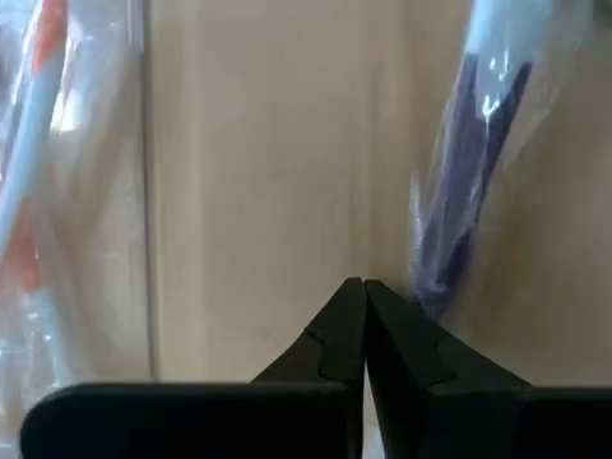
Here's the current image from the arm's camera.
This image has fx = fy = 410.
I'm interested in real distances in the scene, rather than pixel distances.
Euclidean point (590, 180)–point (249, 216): 83 millimetres
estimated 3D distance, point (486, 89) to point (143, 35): 96 millimetres
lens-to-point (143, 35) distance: 122 millimetres
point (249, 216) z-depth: 116 millimetres
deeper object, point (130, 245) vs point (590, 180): point (130, 245)
